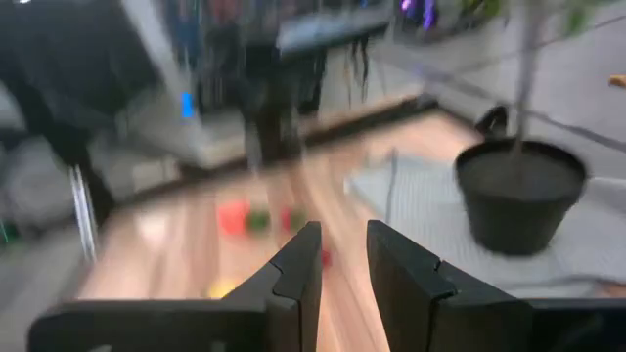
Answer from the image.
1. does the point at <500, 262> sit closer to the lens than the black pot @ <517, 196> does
no
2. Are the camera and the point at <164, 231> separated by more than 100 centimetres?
no
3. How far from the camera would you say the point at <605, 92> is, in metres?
2.417 metres
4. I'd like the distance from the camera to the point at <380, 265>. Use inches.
3.5 inches
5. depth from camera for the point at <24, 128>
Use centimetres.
53.4 centimetres
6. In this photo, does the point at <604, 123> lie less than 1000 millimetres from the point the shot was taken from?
no
